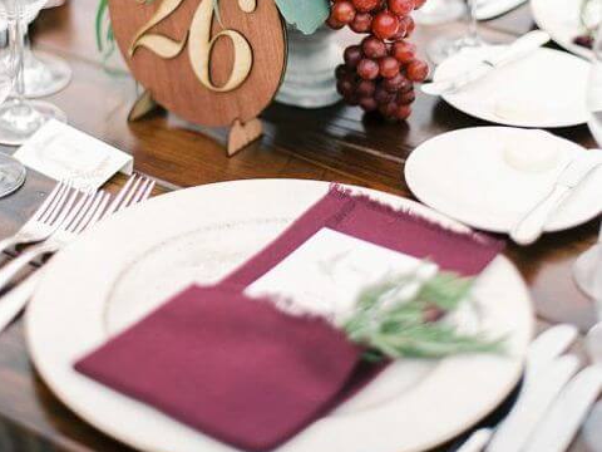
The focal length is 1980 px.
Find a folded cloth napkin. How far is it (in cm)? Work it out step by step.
Location: (260, 340)
Endpoints: (143, 401), (482, 235)
Apparent span = √((482 - 143)² + (401 - 235)²) = 377 px
Physical span ≈ 22.1 cm
Depth = focal length · physical span / apparent span = 1980 · 22.1 / 377 = 116.1 cm
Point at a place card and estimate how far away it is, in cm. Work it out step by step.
Location: (332, 273)
Endpoints: (245, 290), (435, 265)
Apparent span = √((435 - 245)² + (290 - 265)²) = 192 px
Physical span ≈ 12.1 cm
Depth = focal length · physical span / apparent span = 1980 · 12.1 / 192 = 124.8 cm
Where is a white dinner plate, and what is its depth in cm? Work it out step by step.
Location: (215, 251)
Endpoints: (42, 285), (508, 391)
Apparent span = √((508 - 42)² + (391 - 285)²) = 478 px
Physical span ≈ 28.8 cm
Depth = focal length · physical span / apparent span = 1980 · 28.8 / 478 = 119.3 cm
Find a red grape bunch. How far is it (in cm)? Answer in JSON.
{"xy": [380, 43], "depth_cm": 143.6}
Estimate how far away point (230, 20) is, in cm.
144.5
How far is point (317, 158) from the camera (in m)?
1.436
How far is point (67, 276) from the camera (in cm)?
123.7
